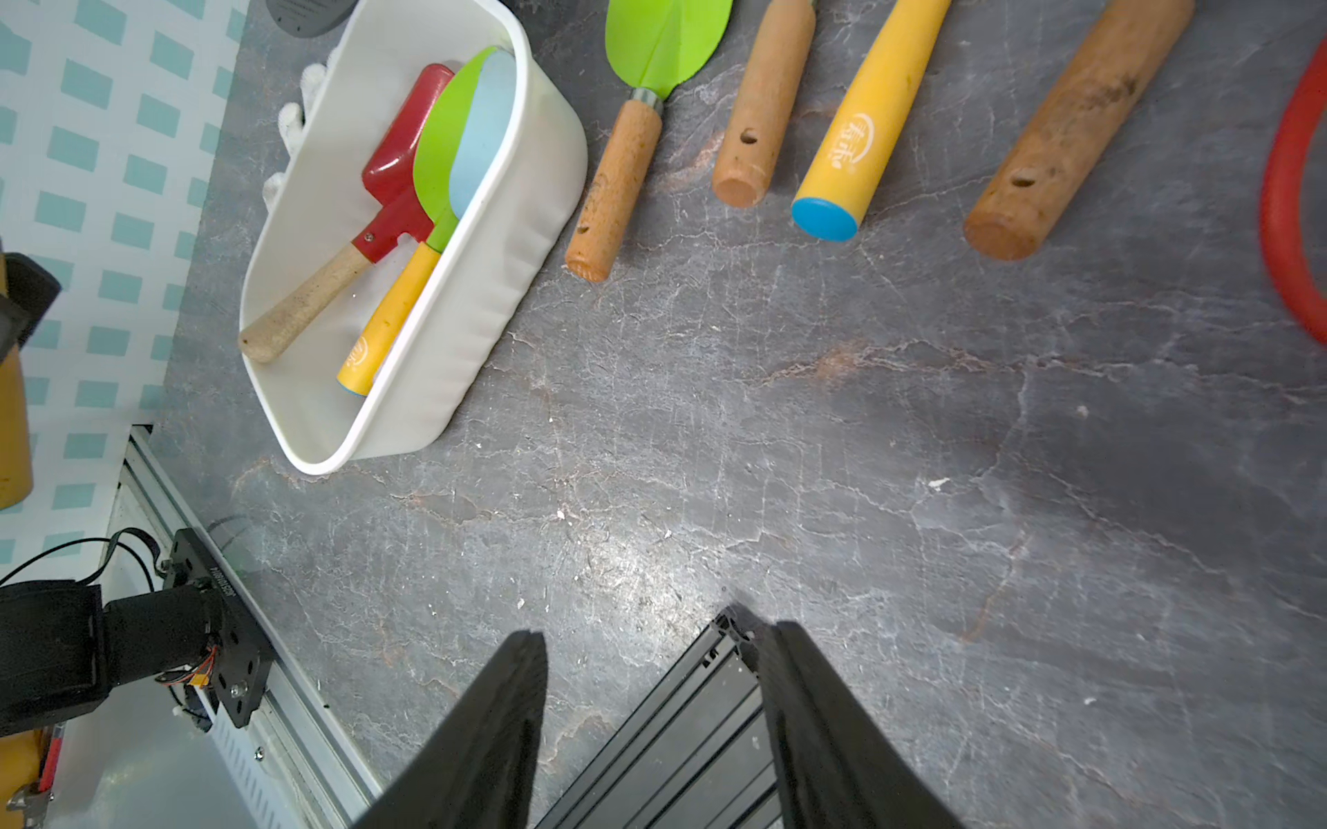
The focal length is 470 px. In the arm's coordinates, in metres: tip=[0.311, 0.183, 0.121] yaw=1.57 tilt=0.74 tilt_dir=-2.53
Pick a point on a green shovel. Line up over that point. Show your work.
Green shovel: pixel (661, 36)
Where the gripper would land: (780, 562)
Error right in the picture ≈ -0.051 m
Error up in the picture ≈ 0.238 m
Picture right, in the arm's axes = (cos(yaw), sin(yaw)) = (cos(1.57), sin(1.57)) = (0.001, 1.000)
Picture up, in the arm's axes = (-sin(yaw), cos(yaw)) = (-1.000, 0.001)
Move = error right * picture right + error up * picture up = -0.051 * (0.001, 1.000) + 0.238 * (-1.000, 0.001) = (-0.238, -0.051) m
Goal = tip + move = (0.311, 0.183) + (-0.238, -0.051) = (0.073, 0.132) m
Length of the move = sqrt((-0.238)^2 + (-0.051)^2) = 0.243 m
Lined up before moving (within 0.02 m)? 0.243 >= 0.02, so no
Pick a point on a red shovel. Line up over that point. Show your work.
Red shovel: pixel (269, 335)
Where the gripper would land: (780, 562)
Error right in the picture ≈ -0.304 m
Error up in the picture ≈ 0.110 m
Picture right, in the arm's axes = (cos(yaw), sin(yaw)) = (cos(1.57), sin(1.57)) = (0.001, 1.000)
Picture up, in the arm's axes = (-sin(yaw), cos(yaw)) = (-1.000, 0.001)
Move = error right * picture right + error up * picture up = -0.304 * (0.001, 1.000) + 0.110 * (-1.000, 0.001) = (-0.110, -0.304) m
Goal = tip + move = (0.311, 0.183) + (-0.110, -0.304) = (0.201, -0.121) m
Length of the move = sqrt((-0.110)^2 + (-0.304)^2) = 0.323 m
Lined up before moving (within 0.02 m)? 0.323 >= 0.02, so no
